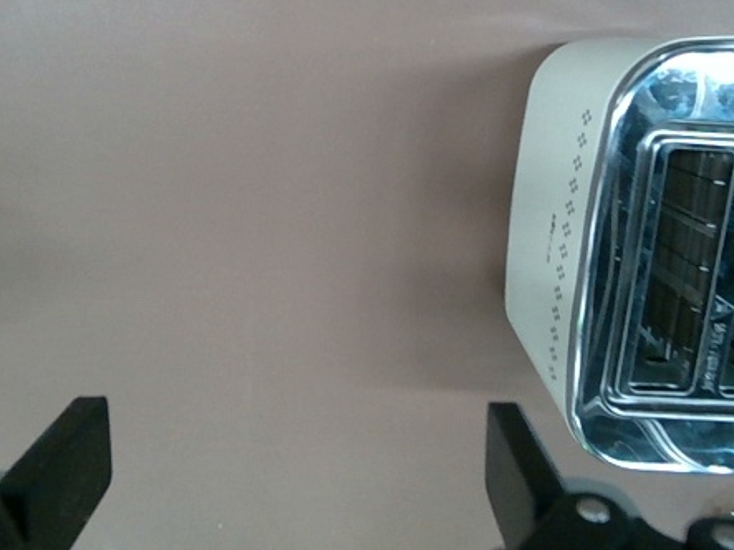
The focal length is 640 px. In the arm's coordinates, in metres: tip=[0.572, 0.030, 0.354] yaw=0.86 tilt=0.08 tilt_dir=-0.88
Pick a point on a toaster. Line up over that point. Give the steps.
Toaster: at (559, 214)
Spot straight below the gripper: (334, 171)
Offset right in the image ≈ 0.137 m
Offset up in the image ≈ -0.005 m
Image right, in the arm's axes = (cos(yaw), sin(yaw)) = (cos(0.86), sin(0.86)) = (0.652, 0.758)
Image up, in the arm's axes = (-sin(yaw), cos(yaw)) = (-0.758, 0.652)
Move = offset right × image right + offset up × image up = 0.137 × (0.652, 0.758) + (-0.005) × (-0.758, 0.652) = (0.093, 0.101) m
Target = tip + move = (0.572, 0.030) + (0.093, 0.101) = (0.665, 0.131) m
Distance to move = √(0.093² + 0.101²) = 0.137 m
Lined up already (within 0.02 m)? 0.137 ≥ 0.02, so no
